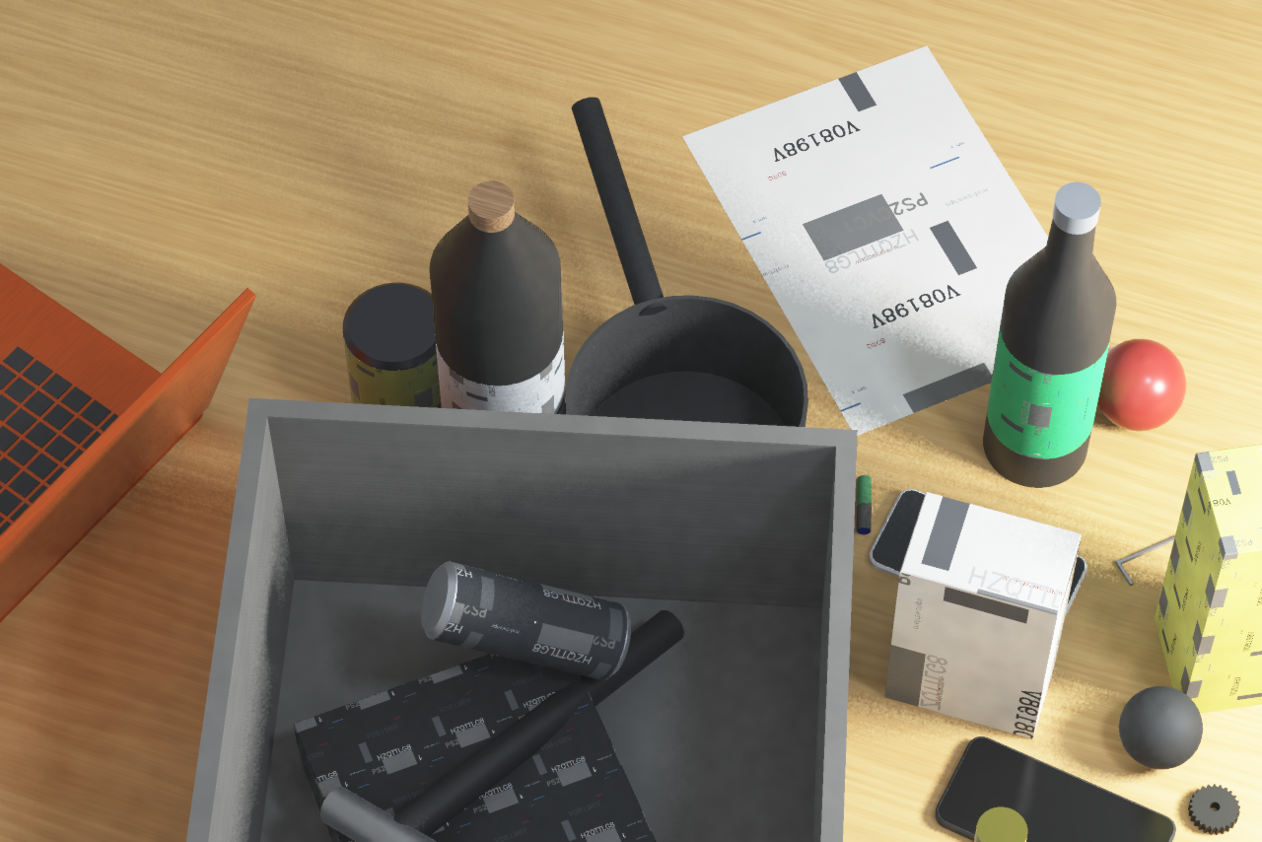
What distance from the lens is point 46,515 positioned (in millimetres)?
2348

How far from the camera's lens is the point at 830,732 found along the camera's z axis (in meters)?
2.23

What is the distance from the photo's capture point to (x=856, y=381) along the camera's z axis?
2.63 metres

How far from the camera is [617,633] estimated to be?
2.40m

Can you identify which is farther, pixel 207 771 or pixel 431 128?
pixel 431 128

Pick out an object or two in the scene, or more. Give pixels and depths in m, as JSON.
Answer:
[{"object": "phone", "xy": [1042, 801], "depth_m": 2.437}, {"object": "bottle", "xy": [1051, 351], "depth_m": 2.428}]

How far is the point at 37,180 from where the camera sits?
2725 mm

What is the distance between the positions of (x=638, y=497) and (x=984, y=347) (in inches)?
14.21

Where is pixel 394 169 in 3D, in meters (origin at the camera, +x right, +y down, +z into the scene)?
(-0.180, -0.192, 2.730)

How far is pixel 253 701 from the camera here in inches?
92.89

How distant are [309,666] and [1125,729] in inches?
22.23

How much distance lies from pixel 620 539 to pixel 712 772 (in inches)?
6.73

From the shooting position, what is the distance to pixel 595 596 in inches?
99.52

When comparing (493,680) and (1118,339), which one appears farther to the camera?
(1118,339)

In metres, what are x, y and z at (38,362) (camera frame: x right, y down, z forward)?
(-0.433, -0.043, 2.622)

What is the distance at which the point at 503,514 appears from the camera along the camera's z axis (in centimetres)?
244.0

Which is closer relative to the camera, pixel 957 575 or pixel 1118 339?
pixel 957 575

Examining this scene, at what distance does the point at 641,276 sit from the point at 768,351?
105 mm
